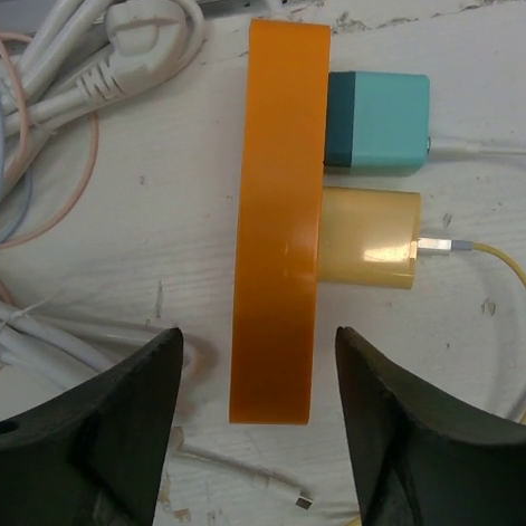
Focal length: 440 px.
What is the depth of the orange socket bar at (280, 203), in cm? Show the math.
Actual size: about 14.8 cm
Opposite edges: (268, 423), (290, 24)
Size in pixels = sqrt((290 - 268)^2 + (423 - 24)^2) = 400 px
Depth = focal length * actual size / size in pixels = 440 * 14.8 / 400 = 16.3 cm
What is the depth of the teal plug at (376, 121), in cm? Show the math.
Actual size: about 4.0 cm
Opposite edges: (376, 170), (378, 72)
Size in pixels = sqrt((378 - 376)^2 + (170 - 72)^2) = 98 px
Depth = focal length * actual size / size in pixels = 440 * 4.0 / 98 = 18.0 cm
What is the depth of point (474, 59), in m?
0.20
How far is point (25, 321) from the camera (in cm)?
19.3
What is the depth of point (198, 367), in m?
0.21
